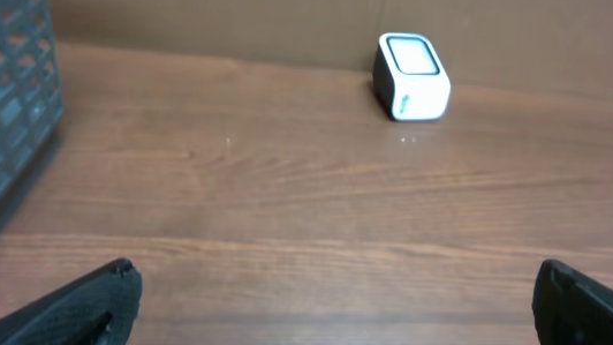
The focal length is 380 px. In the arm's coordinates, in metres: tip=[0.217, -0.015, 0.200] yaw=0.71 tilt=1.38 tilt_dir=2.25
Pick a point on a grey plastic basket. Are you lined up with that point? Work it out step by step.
Grey plastic basket: pixel (10, 88)
Where the gripper would land if lowered vertically: below the image
Error right in the image: about -0.238 m
Error up in the image: about 0.203 m
Image right, in the arm's axes = (cos(yaw), sin(yaw)) = (cos(0.71), sin(0.71)) = (0.758, 0.652)
Image up, in the arm's axes = (-sin(yaw), cos(yaw)) = (-0.652, 0.758)
Move = error right * image right + error up * image up = -0.238 * (0.758, 0.652) + 0.203 * (-0.652, 0.758) = (-0.313, -0.001) m
Goal = tip + move = (0.217, -0.015) + (-0.313, -0.001) = (-0.096, -0.016) m
Length of the move = sqrt((-0.313)^2 + (-0.001)^2) = 0.313 m
Lined up (within 0.02 m)? 0.313 >= 0.02, so no
